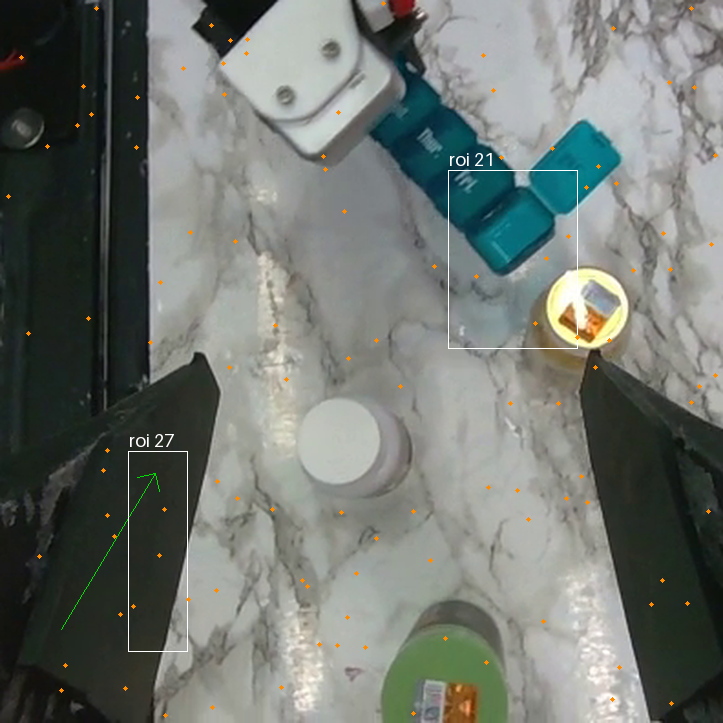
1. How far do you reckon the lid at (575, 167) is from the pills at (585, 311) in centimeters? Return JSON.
{"estimate_cm": 7.7}
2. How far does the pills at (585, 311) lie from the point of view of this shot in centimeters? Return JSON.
{"estimate_cm": 32.0}
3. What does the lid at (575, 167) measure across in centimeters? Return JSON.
{"estimate_cm": 3.0}
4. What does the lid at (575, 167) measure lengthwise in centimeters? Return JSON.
{"estimate_cm": 4.3}
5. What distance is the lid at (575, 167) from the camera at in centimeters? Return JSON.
{"estimate_cm": 35.2}
